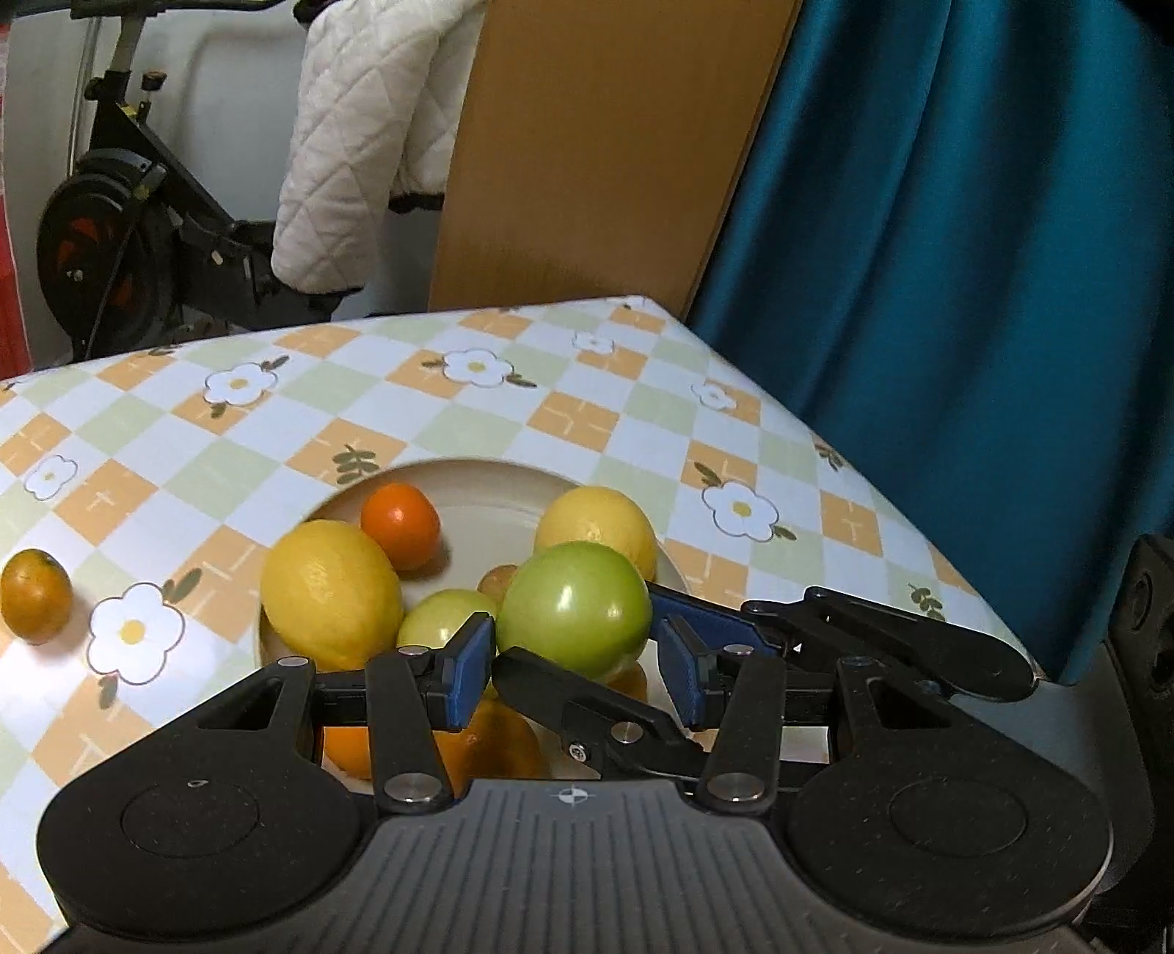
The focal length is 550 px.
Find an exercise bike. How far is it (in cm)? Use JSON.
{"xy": [136, 243], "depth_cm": 75.2}
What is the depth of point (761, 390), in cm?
51.3
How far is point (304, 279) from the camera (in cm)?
68.1
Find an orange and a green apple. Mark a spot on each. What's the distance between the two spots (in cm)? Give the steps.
Orange: at (397, 518), depth ≈ 23.7 cm
Green apple: at (438, 614), depth ≈ 19.5 cm
Offset in the image plane ≈ 4.5 cm
Depth offset = 23.7 − 19.5 = 4.2 cm
Total distance = √(offset in the image plane² + depth offset²) = √(4.5² + 4.2²) = 6.2 cm
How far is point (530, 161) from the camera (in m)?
0.52
